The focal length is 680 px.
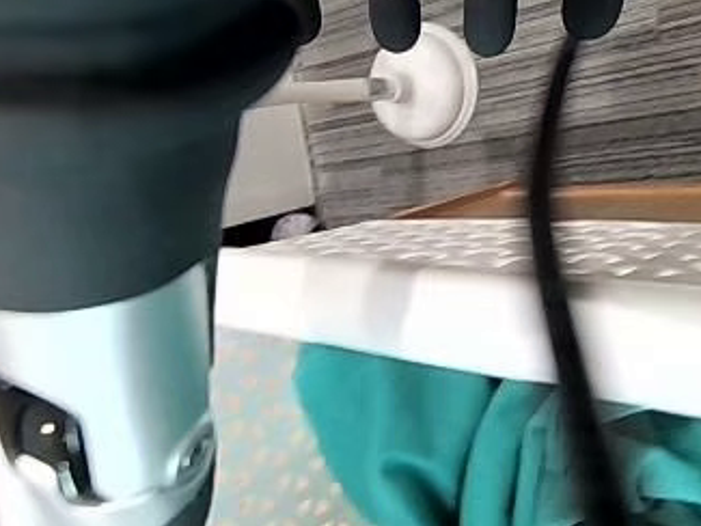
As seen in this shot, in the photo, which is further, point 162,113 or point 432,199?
point 432,199

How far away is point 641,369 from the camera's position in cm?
11.0

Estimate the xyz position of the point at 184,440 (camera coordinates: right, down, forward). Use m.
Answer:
(-0.019, 0.020, 0.084)

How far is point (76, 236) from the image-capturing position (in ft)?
0.210

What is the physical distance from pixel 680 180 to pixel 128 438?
58.5cm

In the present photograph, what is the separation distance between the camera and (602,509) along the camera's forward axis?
0.106 m

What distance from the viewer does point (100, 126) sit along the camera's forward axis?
0.058 m

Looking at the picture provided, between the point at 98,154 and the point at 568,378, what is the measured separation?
3.32 inches

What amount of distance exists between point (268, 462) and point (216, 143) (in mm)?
231

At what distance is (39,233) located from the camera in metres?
0.063

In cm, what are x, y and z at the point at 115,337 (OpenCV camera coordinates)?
(-2.3, 0.7, 7.2)

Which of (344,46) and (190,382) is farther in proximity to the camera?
(344,46)

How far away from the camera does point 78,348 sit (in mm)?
72

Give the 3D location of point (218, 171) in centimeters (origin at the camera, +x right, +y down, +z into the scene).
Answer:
(-1.4, -1.0, 7.2)

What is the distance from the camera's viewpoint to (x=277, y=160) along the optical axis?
0.811m

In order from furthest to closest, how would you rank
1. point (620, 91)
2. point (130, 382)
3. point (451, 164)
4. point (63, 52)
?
1. point (451, 164)
2. point (620, 91)
3. point (130, 382)
4. point (63, 52)

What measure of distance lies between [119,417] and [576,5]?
0.442 ft

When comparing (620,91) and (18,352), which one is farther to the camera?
(620,91)

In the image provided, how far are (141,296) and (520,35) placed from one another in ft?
2.073

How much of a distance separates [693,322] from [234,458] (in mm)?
199

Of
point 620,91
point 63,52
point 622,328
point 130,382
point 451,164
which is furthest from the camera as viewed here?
point 451,164

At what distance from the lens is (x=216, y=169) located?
0.071m

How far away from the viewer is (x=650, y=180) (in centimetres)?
58.4
